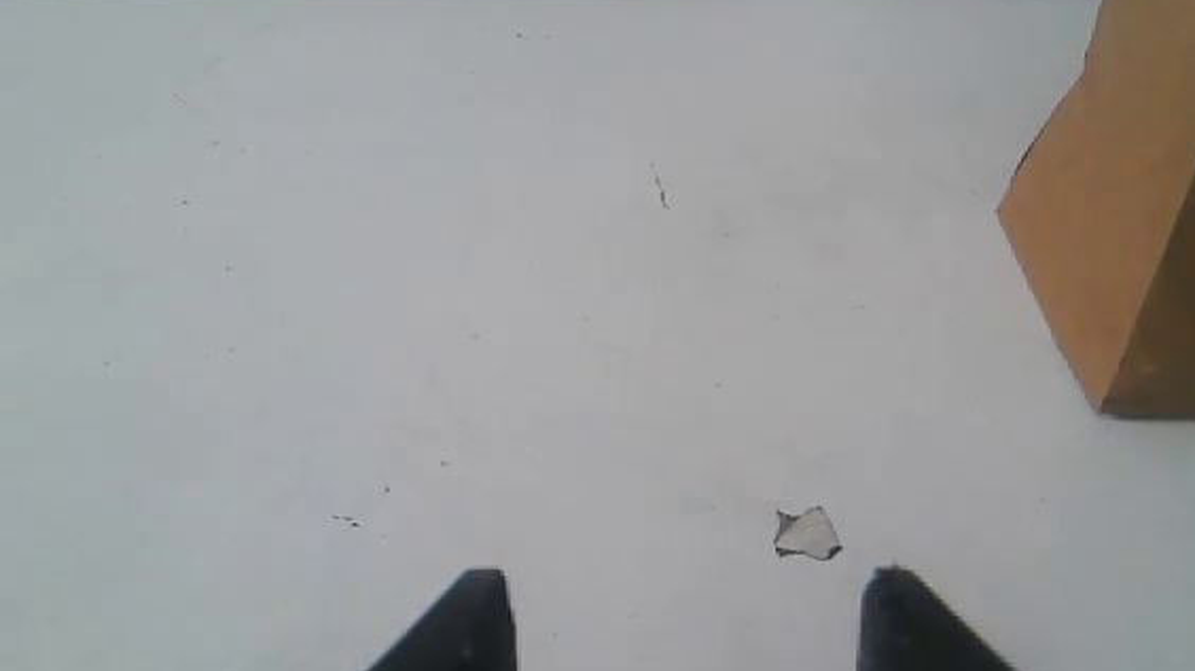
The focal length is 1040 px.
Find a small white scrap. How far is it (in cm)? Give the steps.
Pixel: (806, 532)
Edges: (776, 533), (835, 533)
Size in the image = 835 − 776 = 59 px
Physical size ≈ 2.0 cm
Depth = focal length × physical size ÷ size in the image = 1040 × 2.0 ÷ 59 = 35.3 cm
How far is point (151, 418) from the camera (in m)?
0.374
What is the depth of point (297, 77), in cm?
58.5
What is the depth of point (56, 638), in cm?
29.8
